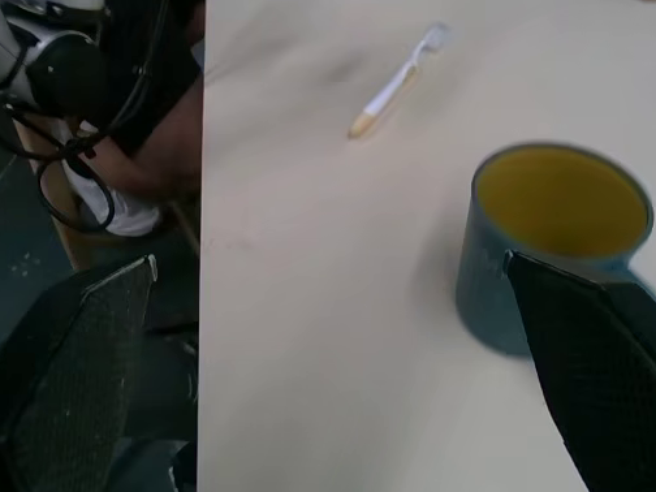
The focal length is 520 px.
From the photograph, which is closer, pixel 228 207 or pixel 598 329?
pixel 598 329

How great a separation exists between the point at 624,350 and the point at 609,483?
0.02 metres

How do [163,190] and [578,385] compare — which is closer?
[578,385]

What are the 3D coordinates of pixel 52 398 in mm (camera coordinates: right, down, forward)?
(-34, 19, 62)

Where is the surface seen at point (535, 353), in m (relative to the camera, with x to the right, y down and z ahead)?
(0.037, 0.019, 0.094)

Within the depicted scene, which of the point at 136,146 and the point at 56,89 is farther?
the point at 136,146

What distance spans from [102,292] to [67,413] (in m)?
0.02

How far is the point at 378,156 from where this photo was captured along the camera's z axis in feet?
1.30

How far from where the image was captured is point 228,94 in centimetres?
46.1

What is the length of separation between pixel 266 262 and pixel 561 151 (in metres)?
0.19

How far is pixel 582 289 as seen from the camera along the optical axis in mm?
79

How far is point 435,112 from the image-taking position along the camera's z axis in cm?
42.8

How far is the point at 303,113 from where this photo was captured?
0.44m

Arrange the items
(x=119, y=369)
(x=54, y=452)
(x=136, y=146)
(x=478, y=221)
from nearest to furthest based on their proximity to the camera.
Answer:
(x=54, y=452) < (x=119, y=369) < (x=478, y=221) < (x=136, y=146)

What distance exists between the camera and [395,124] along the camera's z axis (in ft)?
1.38

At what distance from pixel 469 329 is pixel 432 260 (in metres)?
0.05

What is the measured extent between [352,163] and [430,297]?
0.13 metres

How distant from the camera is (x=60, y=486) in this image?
0.205 feet

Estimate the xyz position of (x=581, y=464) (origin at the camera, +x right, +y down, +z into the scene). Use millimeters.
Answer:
(38, 33, 79)

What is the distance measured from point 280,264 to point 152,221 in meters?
0.62

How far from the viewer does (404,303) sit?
1.014ft

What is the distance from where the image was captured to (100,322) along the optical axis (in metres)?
0.08

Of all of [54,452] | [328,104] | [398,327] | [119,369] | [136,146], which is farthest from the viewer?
[136,146]
